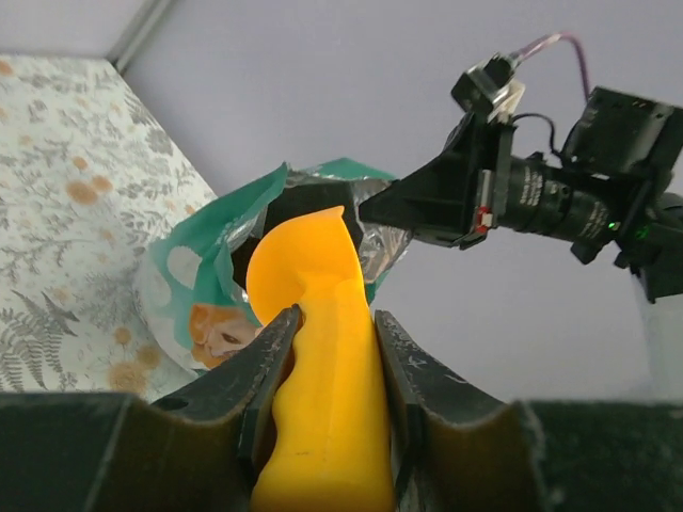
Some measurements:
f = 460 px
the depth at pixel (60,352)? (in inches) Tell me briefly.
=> The distance from the camera to pixel (60,352) is 18.6 in.
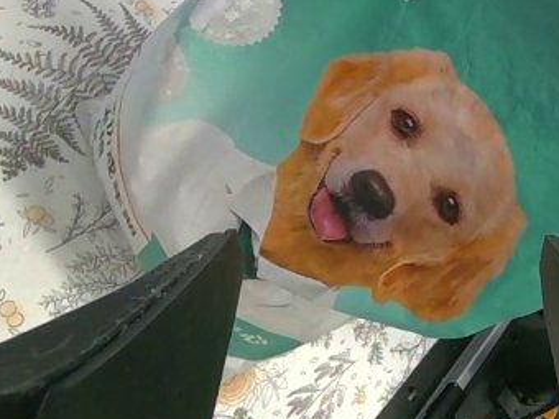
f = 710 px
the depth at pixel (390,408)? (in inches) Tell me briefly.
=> The distance from the camera to pixel (390,408) is 22.2 in.
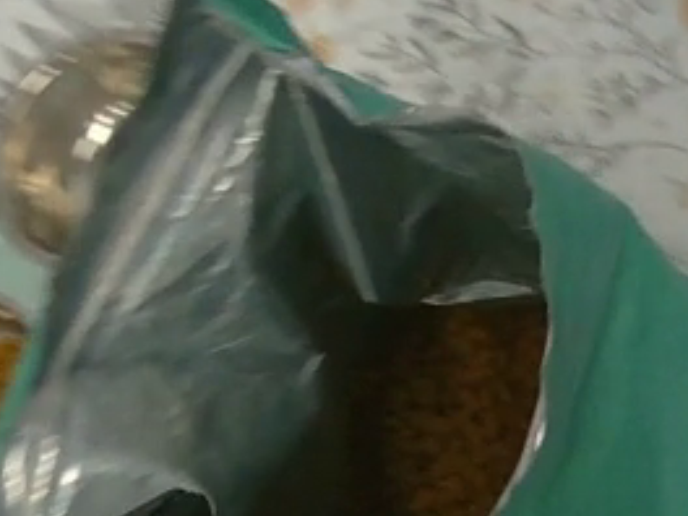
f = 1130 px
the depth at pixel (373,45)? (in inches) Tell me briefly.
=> The distance from the camera to pixel (373,45) is 24.8 in.
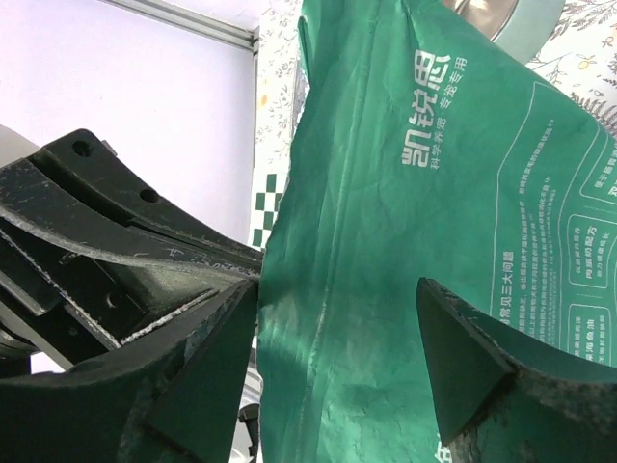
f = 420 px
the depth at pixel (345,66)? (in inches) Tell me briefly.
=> The distance from the camera to pixel (345,66) is 4.6 in.
